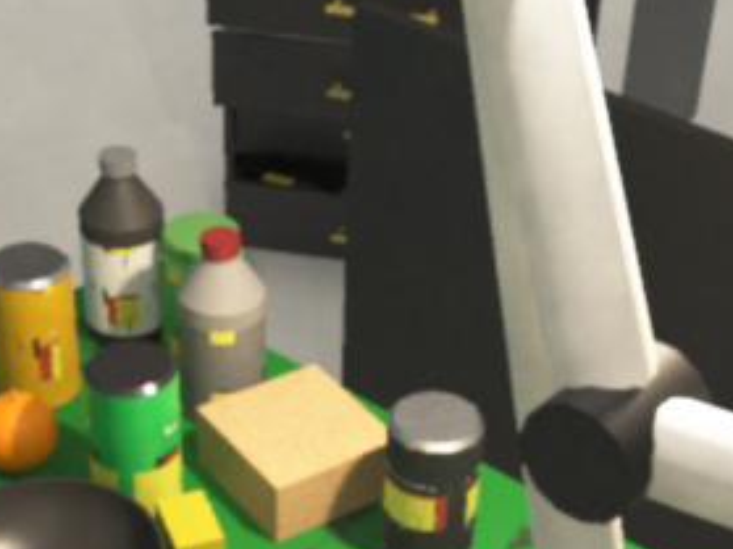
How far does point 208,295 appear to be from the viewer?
1.24m

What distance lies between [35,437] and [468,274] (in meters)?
0.59

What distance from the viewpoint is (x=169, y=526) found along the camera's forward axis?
1146mm

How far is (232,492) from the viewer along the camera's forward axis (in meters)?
1.23

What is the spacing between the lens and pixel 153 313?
1.38 metres

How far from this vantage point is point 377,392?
184.8cm

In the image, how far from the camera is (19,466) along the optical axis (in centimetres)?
122.4

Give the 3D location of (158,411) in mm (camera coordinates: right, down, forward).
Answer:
(-145, 95, 1150)

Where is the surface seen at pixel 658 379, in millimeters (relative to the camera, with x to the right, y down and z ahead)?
(121, 44, 689)

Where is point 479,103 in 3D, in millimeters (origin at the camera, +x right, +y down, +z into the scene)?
(49, -74, 729)

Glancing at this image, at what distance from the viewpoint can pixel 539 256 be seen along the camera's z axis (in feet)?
2.25

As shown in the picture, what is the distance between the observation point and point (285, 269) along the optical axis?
2699 millimetres

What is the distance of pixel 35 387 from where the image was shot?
4.231 feet
